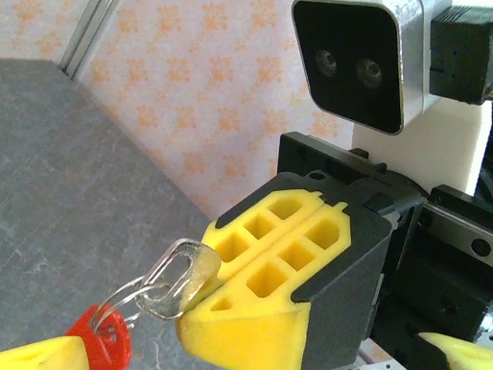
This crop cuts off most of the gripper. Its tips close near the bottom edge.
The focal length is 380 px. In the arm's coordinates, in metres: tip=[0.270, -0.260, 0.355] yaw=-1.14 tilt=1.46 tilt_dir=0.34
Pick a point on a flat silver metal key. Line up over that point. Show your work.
Flat silver metal key: at (179, 275)
Where the gripper would land: below the image
Gap right in the image ≈ -0.020 m
Gap up in the image ≈ 0.018 m
Image right, in the arm's axes = (cos(yaw), sin(yaw)) = (cos(-1.14), sin(-1.14)) = (0.418, -0.909)
Image up, in the arm's axes = (-sin(yaw), cos(yaw)) = (0.909, 0.418)
Move = gap right × image right + gap up × image up = -0.020 × (0.418, -0.909) + 0.018 × (0.909, 0.418) = (0.008, 0.026) m
Goal = tip + move = (0.270, -0.260) + (0.008, 0.026) = (0.278, -0.234) m
Length of the move = √(0.008² + 0.026²) = 0.027 m
Lined up before moving (within 0.02 m)? 0.027 ≥ 0.02, so no
